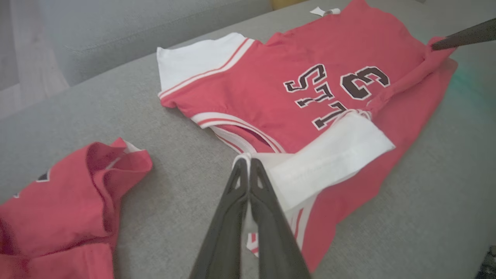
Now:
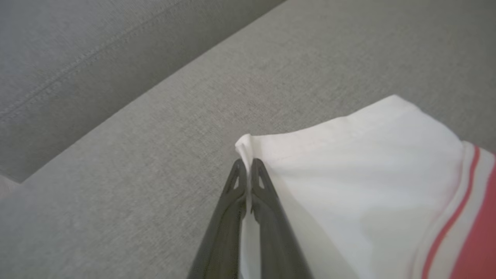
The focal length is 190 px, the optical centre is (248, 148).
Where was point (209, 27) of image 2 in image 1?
[219, 27]
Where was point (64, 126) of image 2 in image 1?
[130, 60]
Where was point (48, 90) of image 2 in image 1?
[128, 38]
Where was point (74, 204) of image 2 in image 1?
[151, 61]
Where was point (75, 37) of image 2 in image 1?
[148, 16]
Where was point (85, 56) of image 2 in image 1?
[151, 27]
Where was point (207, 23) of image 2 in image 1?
[218, 25]
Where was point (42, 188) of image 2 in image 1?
[133, 60]
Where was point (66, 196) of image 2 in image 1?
[147, 60]
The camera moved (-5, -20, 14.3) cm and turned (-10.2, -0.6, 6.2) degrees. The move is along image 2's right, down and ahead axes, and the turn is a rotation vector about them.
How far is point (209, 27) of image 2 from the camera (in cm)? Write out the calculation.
Match in image 1: (219, 27)
Lens distortion: small
With the camera's turn undone = (219, 27) rotated by (10.2, 0.6, -6.2) degrees = (200, -22)
Disparity in y = -22 - 27 = -49 px
Pixels from centre = -22 - 148 = -170 px
Depth = (focal length * move down - pixels from centre * move ahead) / disparity = (190 * (-20) - (-170) * 14.3) / (-49) = (-3800 - (-2431)) / (-49) = -1369 / (-49) = 27.9 cm
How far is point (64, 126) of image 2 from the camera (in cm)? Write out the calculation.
Match in image 1: (130, 60)
Lens distortion: too large to triangulate
Estimated depth: about 21.8 cm
